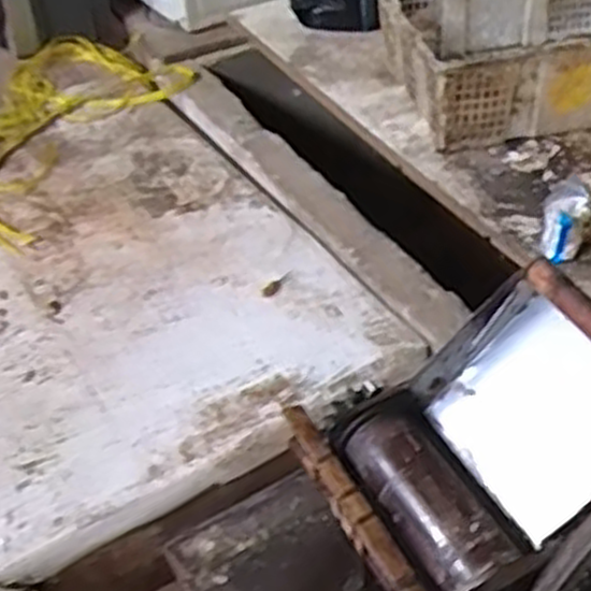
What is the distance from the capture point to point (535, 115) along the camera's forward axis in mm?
1276

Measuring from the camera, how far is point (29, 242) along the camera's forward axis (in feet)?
4.134

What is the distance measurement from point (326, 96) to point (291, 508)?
31.18 inches

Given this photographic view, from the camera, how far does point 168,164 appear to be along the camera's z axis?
1389 mm

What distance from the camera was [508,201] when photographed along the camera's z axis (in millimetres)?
1202

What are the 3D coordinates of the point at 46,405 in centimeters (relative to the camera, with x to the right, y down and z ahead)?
(-27.8, 12.3, 103.0)

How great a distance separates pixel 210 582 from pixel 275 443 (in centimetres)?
19.3

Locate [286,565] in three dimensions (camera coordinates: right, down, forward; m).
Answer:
(-0.005, 0.252, 0.829)

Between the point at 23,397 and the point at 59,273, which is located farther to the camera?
the point at 59,273

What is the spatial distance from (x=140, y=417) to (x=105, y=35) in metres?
1.195

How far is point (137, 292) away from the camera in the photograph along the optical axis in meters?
1.160

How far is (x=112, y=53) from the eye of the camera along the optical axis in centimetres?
168.5

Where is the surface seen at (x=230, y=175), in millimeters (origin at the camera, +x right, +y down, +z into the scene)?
(-98, -190, 1362)

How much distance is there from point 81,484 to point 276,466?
0.205 metres

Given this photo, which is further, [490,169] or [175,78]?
[175,78]

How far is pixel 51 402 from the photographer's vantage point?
3.383 feet

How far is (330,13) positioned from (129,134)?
1.454 feet

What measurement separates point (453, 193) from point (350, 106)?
0.993 feet

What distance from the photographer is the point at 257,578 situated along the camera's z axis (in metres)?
0.823

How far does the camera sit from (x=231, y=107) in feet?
4.941

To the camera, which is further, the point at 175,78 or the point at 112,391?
the point at 175,78

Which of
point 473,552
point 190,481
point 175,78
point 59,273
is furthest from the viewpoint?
point 175,78

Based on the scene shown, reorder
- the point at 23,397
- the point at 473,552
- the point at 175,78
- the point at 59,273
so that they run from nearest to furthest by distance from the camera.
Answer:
the point at 473,552 < the point at 23,397 < the point at 59,273 < the point at 175,78
